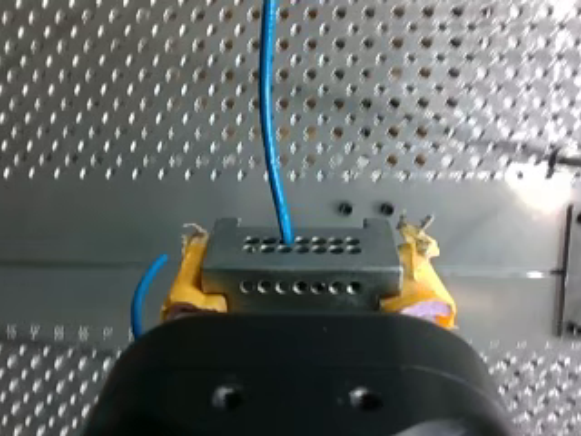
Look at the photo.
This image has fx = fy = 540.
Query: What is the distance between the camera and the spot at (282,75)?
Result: 39.4 cm.
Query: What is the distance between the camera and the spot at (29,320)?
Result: 43.9 cm.
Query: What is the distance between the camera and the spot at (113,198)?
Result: 41.7 cm.
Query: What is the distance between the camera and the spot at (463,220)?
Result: 39.8 cm.
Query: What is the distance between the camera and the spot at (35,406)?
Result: 45.1 cm.
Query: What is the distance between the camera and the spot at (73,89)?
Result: 40.6 cm.
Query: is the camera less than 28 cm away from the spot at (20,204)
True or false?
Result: False.
